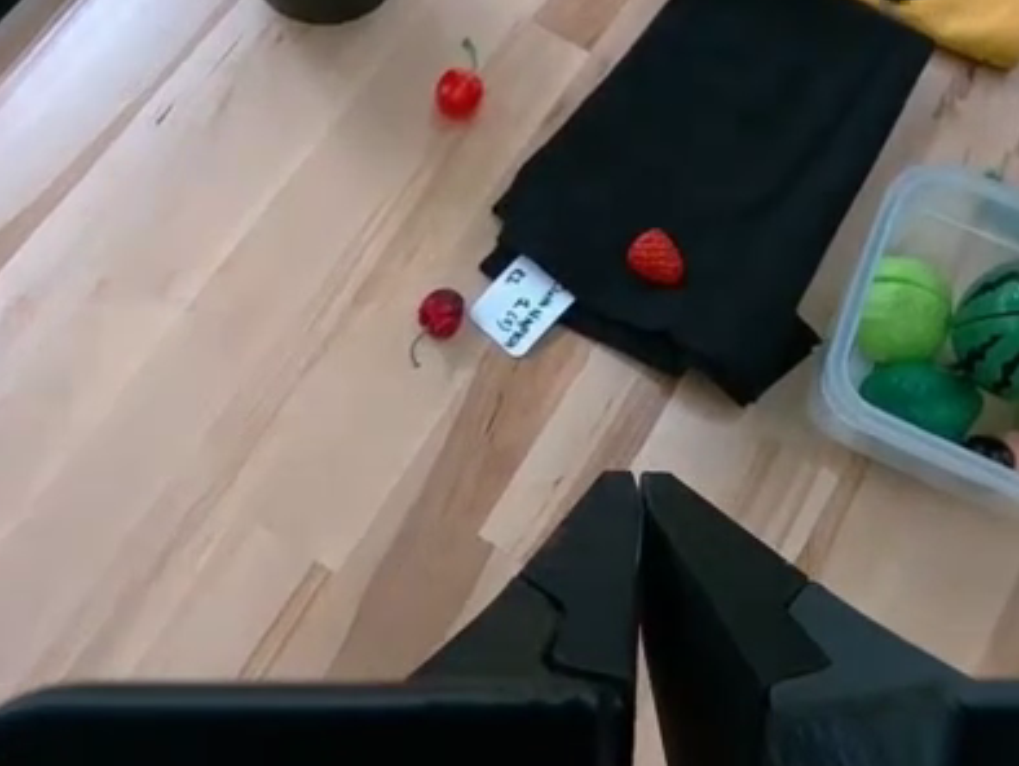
- Return the name of the smaller real object: the black cloth at pixel (720, 141) or the small white tag at pixel (526, 298).
- the small white tag
- Horizontally, relative to the yellow cloth at pixel (1002, 11), is the small white tag at pixel (526, 298) left or right in the picture?
- left
- Which way, left or right, should the black cloth at pixel (720, 141) be dragged across the image to reach the yellow cloth at pixel (1002, 11)?
- right
- how far and which way, in camera directions (left/right, up/down, forward/back), is the black cloth at pixel (720, 141) from the red berry at pixel (653, 254)? Use inches.
- 1.5 inches to the right, then 2.5 inches up, then 1.3 inches forward
- Compared with the red berry at pixel (653, 254), is the yellow cloth at pixel (1002, 11) down or up in the picture?
- up
